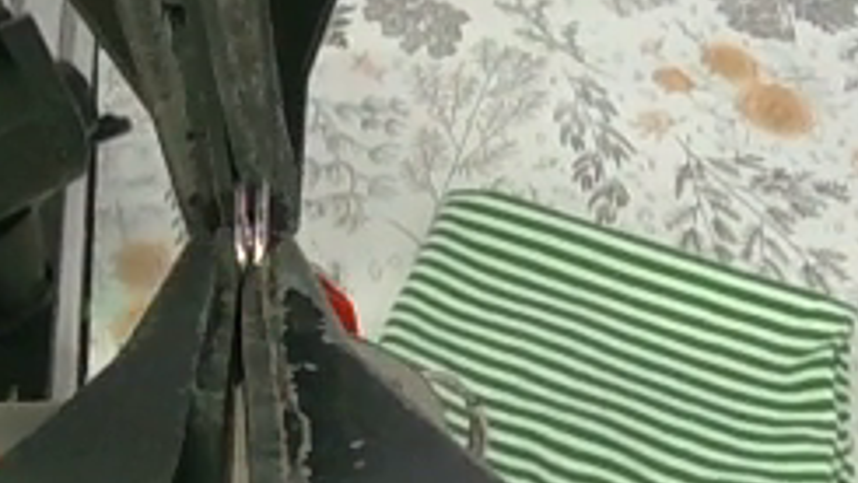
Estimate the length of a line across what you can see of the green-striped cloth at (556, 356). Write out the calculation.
Actual size: about 19.3 cm
Opposite edges: (395, 306), (849, 448)
Apparent size = sqrt((849 - 395)^2 + (448 - 306)^2) = 476 px
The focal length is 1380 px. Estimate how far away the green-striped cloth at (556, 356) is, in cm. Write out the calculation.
Distance from the camera = focal length * actual size / apparent size = 1380 * 19.3 / 476 = 56.0 cm
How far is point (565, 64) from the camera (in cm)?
74.5
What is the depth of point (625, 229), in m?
0.656
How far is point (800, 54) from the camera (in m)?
0.759
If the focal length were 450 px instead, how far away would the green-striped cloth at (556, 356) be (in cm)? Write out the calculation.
Distance from the camera = focal length * actual size / apparent size = 450 * 19.3 / 476 = 18.2 cm
